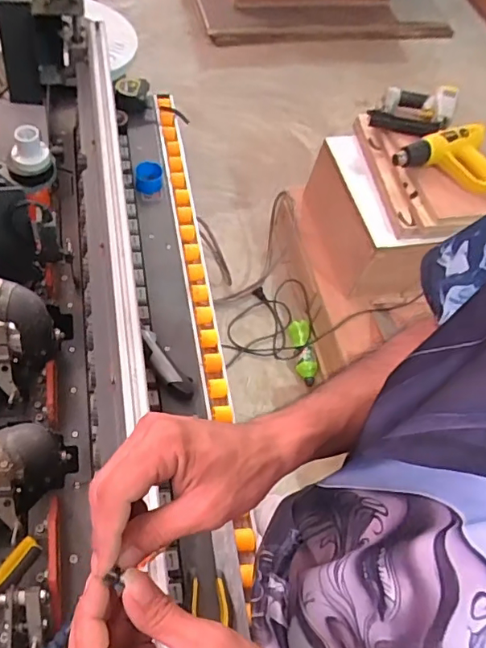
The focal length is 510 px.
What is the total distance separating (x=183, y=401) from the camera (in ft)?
2.340

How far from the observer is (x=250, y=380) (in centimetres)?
158.9

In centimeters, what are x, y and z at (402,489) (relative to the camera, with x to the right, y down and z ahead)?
(8.6, 9.6, 29.6)

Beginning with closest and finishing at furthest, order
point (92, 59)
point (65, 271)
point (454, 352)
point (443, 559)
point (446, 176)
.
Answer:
point (443, 559), point (454, 352), point (65, 271), point (92, 59), point (446, 176)

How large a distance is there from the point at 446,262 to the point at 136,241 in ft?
1.875

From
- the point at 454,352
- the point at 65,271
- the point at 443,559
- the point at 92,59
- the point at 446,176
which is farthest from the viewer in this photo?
the point at 446,176

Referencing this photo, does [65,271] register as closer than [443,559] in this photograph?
No

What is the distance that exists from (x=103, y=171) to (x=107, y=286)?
0.215 meters

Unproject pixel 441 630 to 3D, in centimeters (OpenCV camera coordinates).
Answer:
(9.0, 14.5, 23.8)

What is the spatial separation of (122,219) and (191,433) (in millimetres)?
517

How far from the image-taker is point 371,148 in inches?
65.13

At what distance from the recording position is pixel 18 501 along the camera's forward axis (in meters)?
0.573

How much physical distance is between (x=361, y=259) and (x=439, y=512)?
1430mm

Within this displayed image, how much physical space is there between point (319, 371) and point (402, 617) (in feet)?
4.530

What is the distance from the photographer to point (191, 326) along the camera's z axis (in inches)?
31.42

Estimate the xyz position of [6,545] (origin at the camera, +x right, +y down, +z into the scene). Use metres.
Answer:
(-0.301, 0.281, 0.565)

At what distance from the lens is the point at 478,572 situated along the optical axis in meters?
0.232

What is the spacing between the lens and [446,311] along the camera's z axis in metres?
0.420

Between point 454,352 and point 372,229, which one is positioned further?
point 372,229

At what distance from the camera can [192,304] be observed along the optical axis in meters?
0.821

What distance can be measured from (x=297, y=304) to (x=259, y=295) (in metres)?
0.133

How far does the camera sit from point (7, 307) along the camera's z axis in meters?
0.575

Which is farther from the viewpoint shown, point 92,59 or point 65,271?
point 92,59
